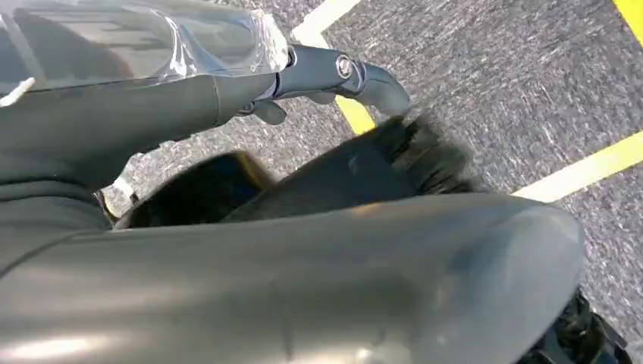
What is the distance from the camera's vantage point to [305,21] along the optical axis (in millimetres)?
591

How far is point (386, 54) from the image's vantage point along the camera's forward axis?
55.5 centimetres

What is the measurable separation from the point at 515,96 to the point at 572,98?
7.7cm

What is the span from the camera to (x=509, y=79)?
0.502 meters

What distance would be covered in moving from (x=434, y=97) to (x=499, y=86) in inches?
3.90

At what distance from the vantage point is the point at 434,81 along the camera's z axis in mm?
538

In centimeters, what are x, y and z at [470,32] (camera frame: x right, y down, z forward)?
(22.6, -23.8, 50.8)

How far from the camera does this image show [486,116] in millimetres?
524

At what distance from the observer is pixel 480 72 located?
0.514 metres

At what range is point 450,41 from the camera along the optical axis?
1.706 feet

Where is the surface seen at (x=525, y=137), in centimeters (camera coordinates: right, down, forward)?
(31.5, -7.3, 51.1)

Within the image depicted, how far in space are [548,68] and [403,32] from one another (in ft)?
0.750

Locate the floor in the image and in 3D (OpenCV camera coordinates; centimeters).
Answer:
(531, 99), at (31.6, -13.0, 49.8)

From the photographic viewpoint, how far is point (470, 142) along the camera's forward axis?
21.20 inches

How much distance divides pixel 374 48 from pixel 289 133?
8.64 inches
